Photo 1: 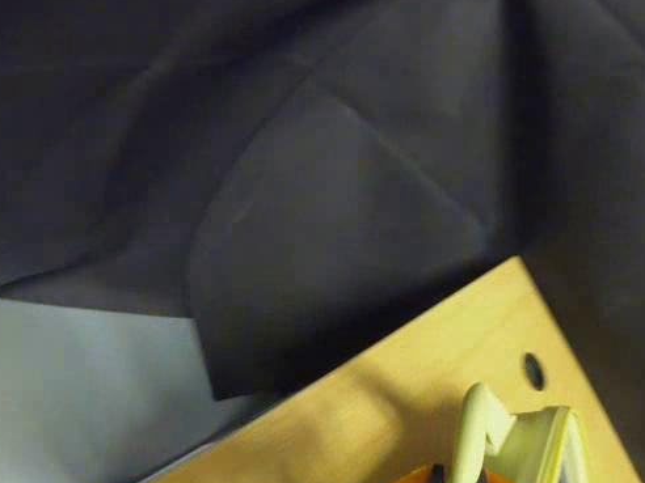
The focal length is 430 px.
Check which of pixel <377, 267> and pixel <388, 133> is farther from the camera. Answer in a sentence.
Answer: Pixel <377, 267> is the more distant one.
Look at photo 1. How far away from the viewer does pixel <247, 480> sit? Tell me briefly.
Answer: Depth: 216 millimeters.
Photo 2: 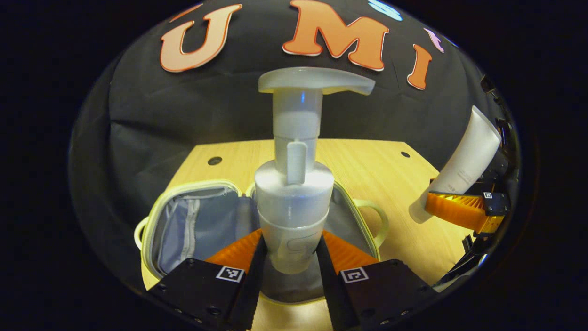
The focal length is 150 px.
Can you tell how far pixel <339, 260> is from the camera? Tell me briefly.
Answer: About 83 millimeters.
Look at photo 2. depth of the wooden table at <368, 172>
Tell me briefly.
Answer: Roughly 496 millimeters from the viewpoint.
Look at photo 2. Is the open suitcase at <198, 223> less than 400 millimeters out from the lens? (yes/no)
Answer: Yes
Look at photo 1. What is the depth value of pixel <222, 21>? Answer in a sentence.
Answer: It's about 470 millimeters away.
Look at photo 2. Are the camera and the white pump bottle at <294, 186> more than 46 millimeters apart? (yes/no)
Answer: Yes
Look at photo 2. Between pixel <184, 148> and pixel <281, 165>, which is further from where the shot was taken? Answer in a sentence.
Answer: The farther one is pixel <184, 148>.
